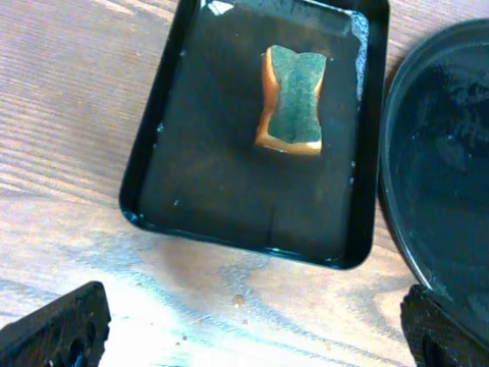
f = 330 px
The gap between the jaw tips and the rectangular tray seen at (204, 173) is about 0.192m.
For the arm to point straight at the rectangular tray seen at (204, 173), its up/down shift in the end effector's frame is 0.042m down.
